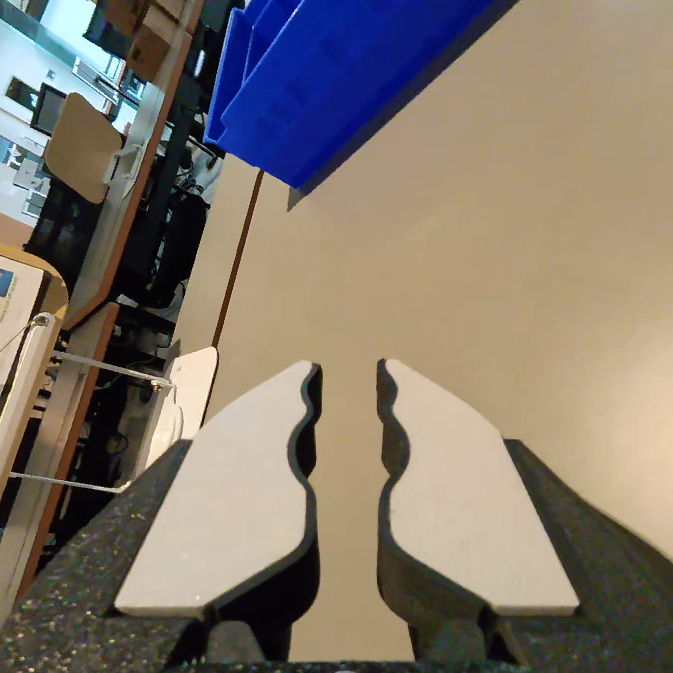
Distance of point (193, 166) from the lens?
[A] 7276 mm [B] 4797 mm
B
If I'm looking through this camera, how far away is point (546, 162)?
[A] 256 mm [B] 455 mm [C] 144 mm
A
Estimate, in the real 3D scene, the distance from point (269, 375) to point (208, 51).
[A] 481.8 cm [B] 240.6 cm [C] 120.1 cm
B
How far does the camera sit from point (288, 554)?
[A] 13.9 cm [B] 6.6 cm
B
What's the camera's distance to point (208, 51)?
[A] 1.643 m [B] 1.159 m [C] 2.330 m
C
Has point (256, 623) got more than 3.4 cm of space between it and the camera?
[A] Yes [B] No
A
